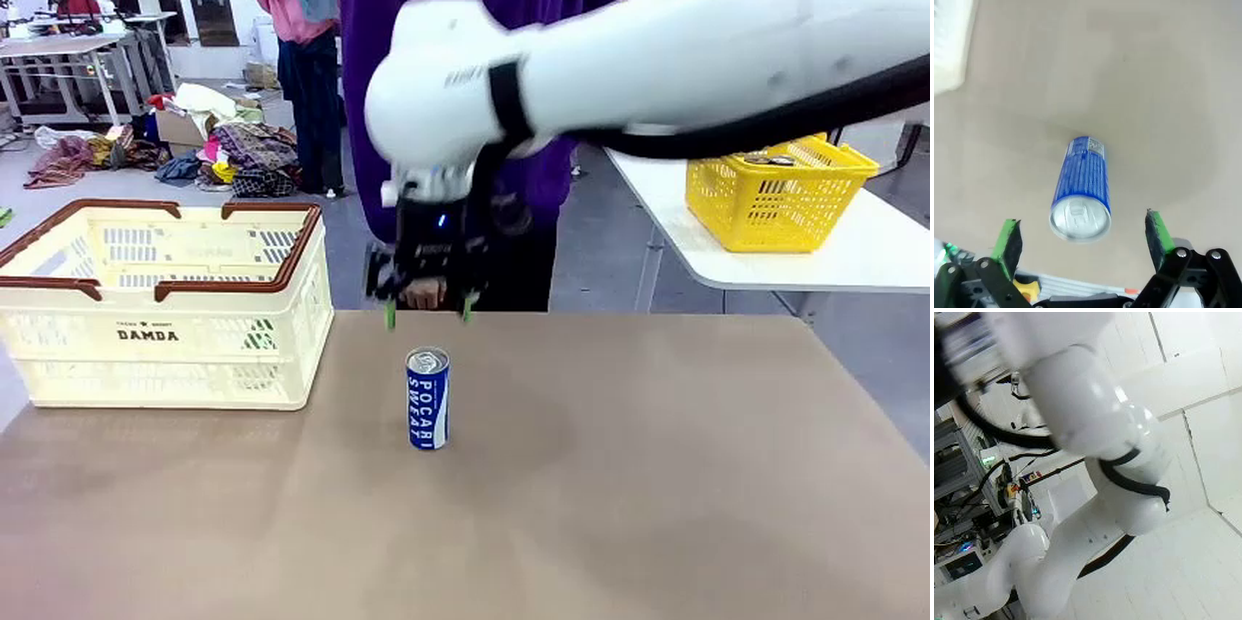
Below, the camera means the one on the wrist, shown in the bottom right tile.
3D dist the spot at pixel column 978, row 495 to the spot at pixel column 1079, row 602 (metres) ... 1.66
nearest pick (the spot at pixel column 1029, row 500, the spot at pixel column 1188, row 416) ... spot at pixel column 1029, row 500
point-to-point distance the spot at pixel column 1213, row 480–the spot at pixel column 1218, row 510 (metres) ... 0.31
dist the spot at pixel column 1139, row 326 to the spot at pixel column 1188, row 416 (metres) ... 0.98
